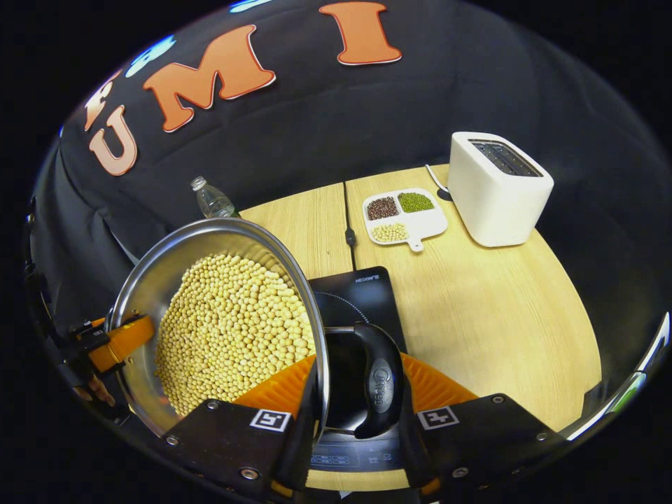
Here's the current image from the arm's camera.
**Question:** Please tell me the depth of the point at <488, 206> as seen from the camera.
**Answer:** 25.6 centimetres or so.

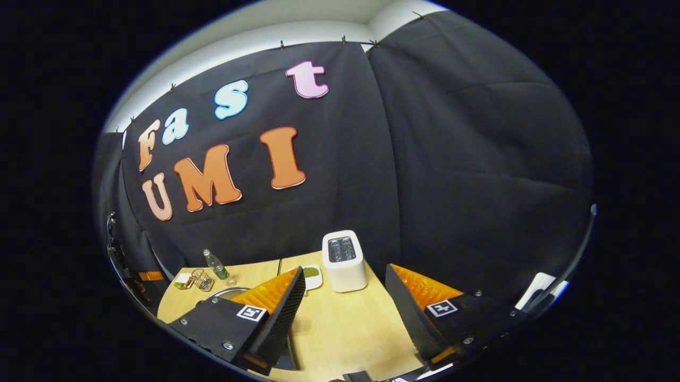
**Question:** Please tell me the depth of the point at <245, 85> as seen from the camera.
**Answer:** 51.8 centimetres or so.

